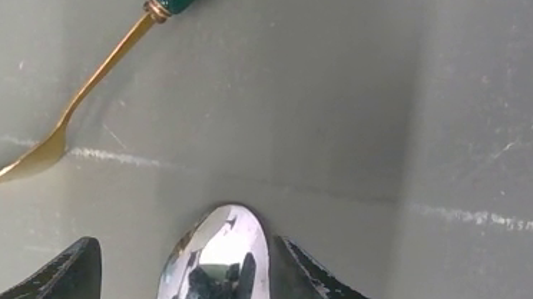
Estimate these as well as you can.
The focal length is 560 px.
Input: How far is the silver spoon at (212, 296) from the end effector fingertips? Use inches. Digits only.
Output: 1.1
